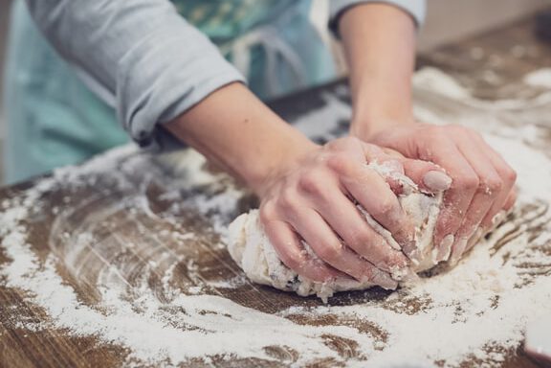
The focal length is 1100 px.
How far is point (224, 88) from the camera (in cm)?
97.2
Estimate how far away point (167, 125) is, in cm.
98.7
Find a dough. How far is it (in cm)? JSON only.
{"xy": [287, 280], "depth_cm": 88.4}
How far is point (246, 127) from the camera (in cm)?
96.4
